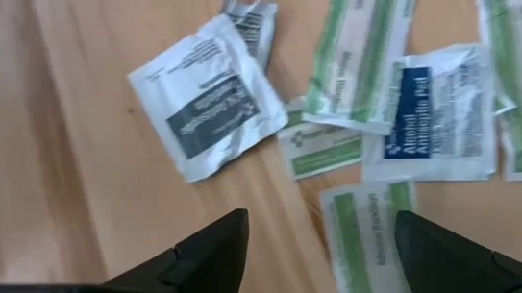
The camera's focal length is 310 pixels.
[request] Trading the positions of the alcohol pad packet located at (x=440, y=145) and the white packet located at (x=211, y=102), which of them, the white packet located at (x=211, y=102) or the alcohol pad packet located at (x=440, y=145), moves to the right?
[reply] the white packet
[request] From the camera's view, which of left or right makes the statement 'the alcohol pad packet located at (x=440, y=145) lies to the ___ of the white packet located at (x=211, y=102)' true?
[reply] right
